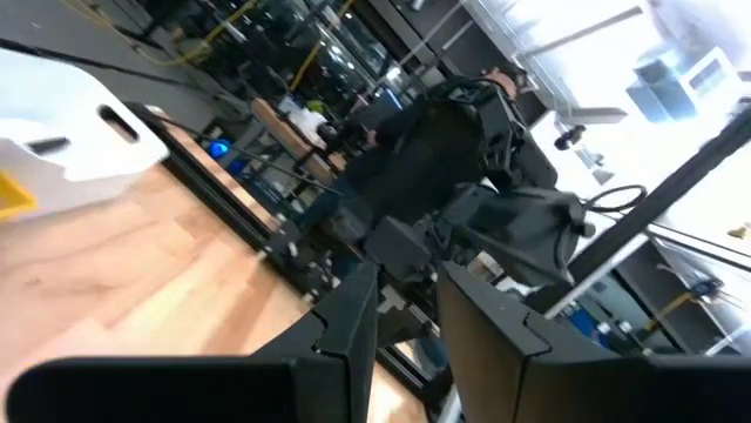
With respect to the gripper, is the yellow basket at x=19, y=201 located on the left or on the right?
Left for the yellow basket at x=19, y=201.
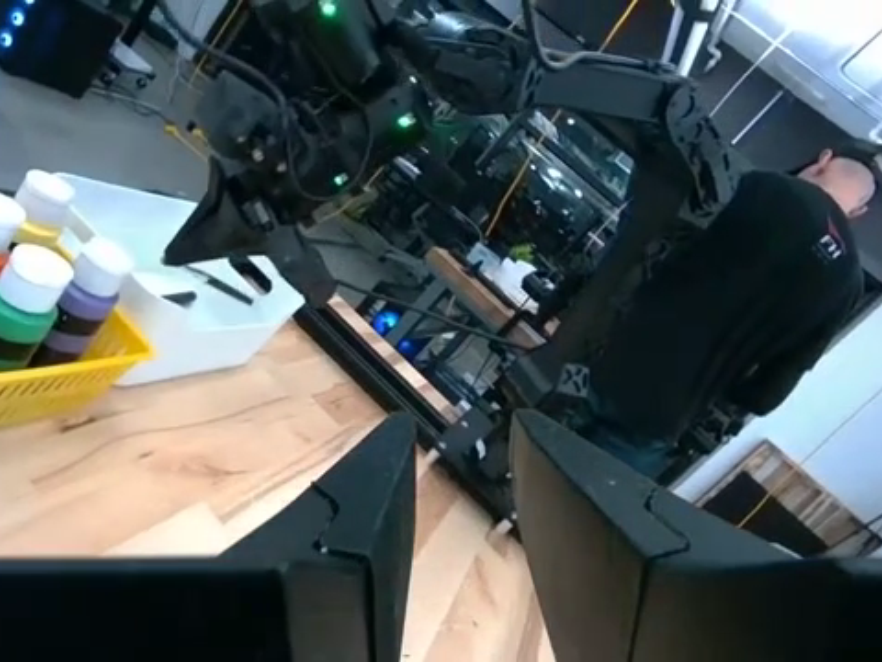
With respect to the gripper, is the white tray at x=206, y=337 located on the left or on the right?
Left for the white tray at x=206, y=337.
